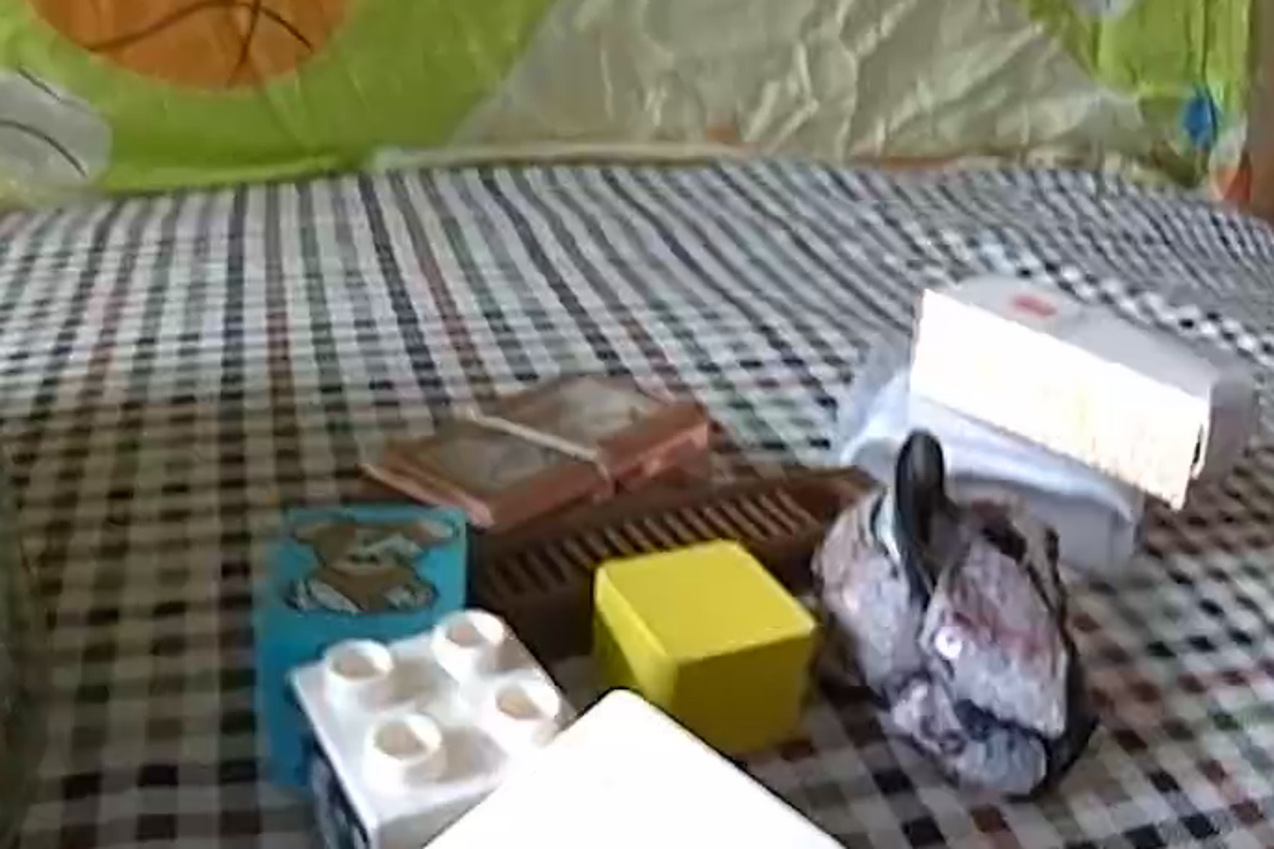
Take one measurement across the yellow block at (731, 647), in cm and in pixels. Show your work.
Real span ~ 3.7 cm
Edge pixels: (594, 647), (813, 647)
Span in the image = 813 - 594 = 219 px
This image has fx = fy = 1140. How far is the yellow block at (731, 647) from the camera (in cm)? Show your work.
Distance from the camera = focal length * real span / span in the image = 1140 * 3.7 / 219 = 19.3 cm
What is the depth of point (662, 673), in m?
0.182
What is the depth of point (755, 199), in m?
0.492
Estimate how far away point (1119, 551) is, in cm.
25.1
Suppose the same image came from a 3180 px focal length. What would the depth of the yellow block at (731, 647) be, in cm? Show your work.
Distance from the camera = focal length * real span / span in the image = 3180 * 3.7 / 219 = 53.7 cm
